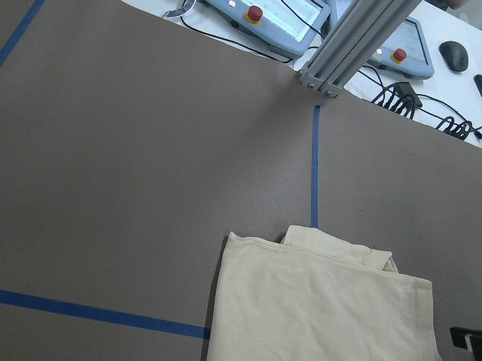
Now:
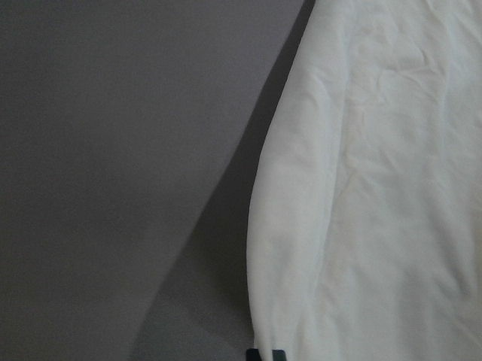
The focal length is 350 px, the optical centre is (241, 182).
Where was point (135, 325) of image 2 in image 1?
out of view
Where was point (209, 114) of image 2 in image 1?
out of view
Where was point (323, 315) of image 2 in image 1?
out of view
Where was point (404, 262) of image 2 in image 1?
out of view
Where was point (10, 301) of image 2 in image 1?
out of view
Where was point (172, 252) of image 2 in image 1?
out of view
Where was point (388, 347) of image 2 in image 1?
out of view
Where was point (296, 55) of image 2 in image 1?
out of view
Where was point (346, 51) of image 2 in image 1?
out of view
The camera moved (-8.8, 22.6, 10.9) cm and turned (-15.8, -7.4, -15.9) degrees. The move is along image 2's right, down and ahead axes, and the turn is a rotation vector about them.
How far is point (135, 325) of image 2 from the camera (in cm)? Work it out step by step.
Same point in image 1: out of view, so can't triangulate
Estimated depth ≈ 18.3 cm
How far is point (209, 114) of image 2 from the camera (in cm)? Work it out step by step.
Same point in image 1: out of view, so can't triangulate
Estimated depth ≈ 20.7 cm
